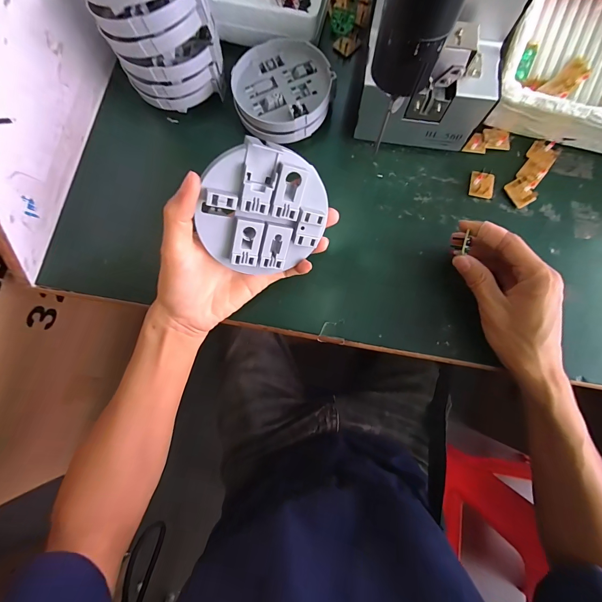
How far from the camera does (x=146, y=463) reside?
298 mm

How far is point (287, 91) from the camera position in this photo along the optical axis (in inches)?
12.72

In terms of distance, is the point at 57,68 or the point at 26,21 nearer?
the point at 26,21

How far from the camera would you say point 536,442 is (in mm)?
286

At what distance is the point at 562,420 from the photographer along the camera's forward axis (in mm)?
252

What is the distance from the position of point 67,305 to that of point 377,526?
1.540ft

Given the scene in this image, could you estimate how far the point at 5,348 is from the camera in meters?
0.366

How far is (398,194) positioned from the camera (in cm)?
33.4

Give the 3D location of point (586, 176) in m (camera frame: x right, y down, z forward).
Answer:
(0.322, -0.140, 0.328)

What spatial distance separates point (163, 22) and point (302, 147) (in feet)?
0.534

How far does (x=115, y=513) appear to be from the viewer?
284mm

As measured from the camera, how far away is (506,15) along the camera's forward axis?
0.829 feet

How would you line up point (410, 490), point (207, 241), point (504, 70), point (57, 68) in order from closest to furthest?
point (207, 241)
point (504, 70)
point (57, 68)
point (410, 490)

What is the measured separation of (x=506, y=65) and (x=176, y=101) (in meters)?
0.333

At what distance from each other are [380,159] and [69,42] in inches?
13.30

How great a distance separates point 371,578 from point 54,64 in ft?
1.768

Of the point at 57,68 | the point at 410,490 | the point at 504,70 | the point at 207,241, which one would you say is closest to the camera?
the point at 207,241

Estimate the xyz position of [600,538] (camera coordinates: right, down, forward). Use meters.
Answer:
(0.249, 0.197, 0.250)

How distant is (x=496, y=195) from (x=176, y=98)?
36.7 cm

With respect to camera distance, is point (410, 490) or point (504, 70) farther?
point (410, 490)

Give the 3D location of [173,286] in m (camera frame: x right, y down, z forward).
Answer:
(-0.101, -0.012, 0.248)

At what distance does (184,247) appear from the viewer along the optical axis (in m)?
0.233

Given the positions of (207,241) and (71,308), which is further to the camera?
(71,308)
